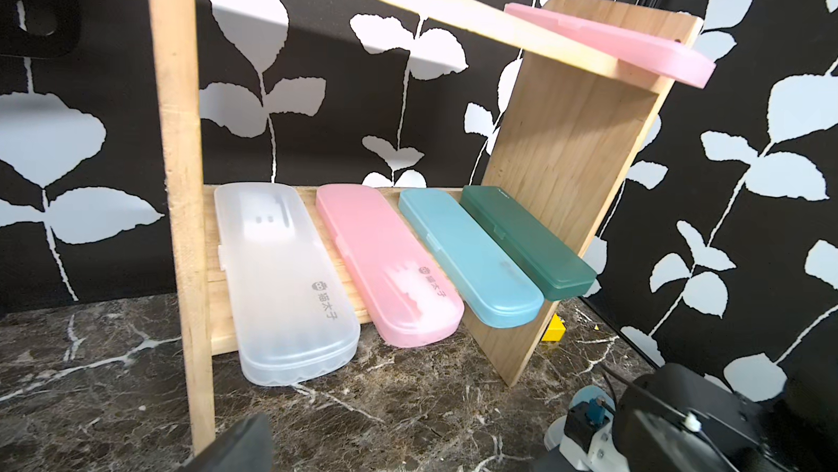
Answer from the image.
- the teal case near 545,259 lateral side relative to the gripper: Right.
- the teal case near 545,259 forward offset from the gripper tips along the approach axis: 27.2 cm.
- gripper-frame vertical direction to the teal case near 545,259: Down.
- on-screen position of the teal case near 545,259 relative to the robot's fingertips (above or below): Above.
